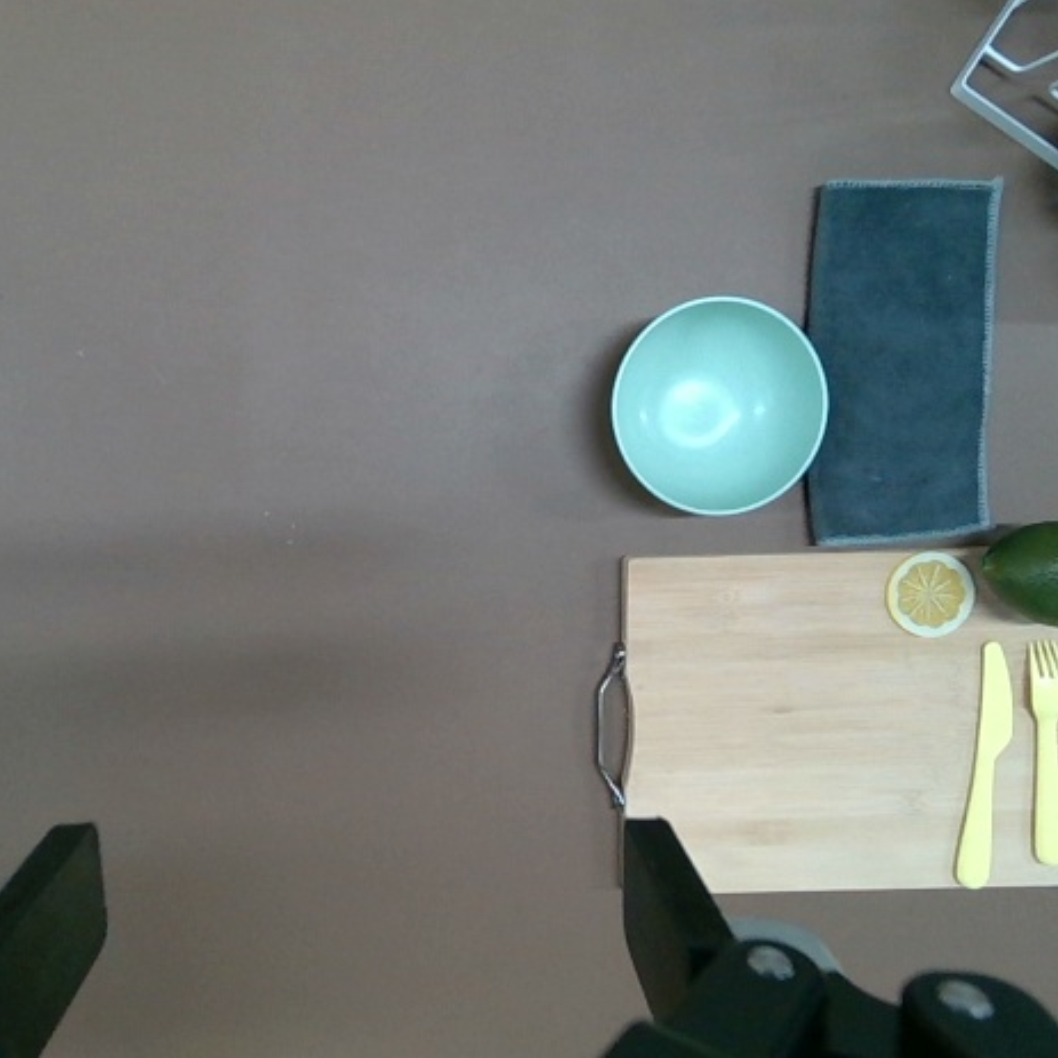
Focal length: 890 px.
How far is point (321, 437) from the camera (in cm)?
59.3
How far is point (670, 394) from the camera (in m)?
0.581
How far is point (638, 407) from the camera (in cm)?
57.7
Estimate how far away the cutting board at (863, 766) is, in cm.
62.5
